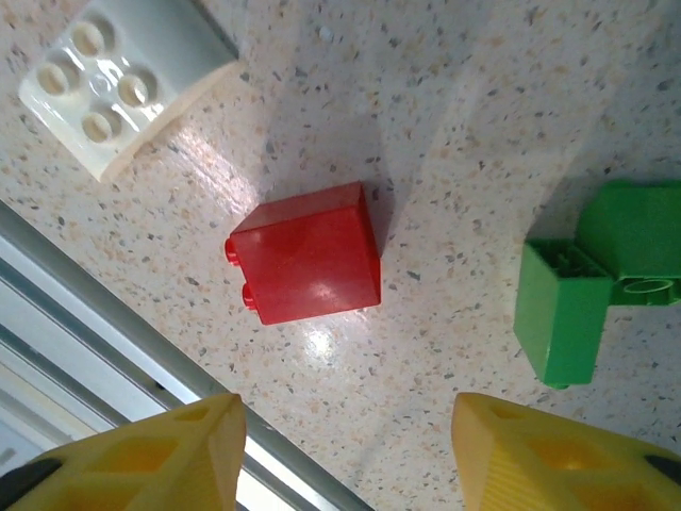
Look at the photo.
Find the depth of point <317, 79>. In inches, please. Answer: 5.2 inches
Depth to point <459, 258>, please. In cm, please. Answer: 15.1 centimetres
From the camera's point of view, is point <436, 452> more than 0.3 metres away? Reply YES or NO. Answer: NO
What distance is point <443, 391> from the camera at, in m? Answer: 0.176 metres
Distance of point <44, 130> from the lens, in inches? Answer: 5.7 inches
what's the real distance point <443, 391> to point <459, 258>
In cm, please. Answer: 6.1 centimetres
